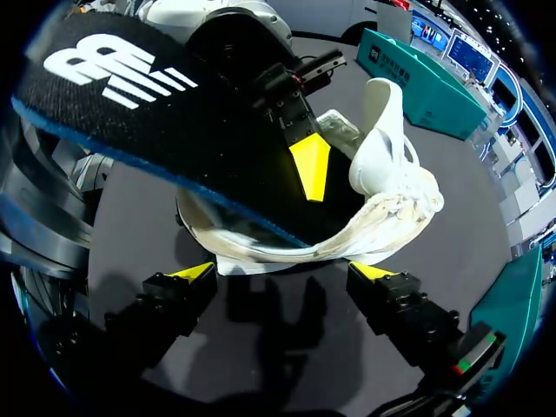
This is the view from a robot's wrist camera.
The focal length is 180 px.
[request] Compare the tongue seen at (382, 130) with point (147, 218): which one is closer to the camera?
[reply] the tongue seen at (382, 130)
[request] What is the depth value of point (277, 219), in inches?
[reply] ~3.3 inches
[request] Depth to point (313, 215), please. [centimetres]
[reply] ~11.0 centimetres
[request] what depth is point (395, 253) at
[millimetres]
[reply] ~191 millimetres
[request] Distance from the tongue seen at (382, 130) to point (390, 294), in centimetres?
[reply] ~7.7 centimetres
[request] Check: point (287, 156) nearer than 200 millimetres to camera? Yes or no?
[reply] yes
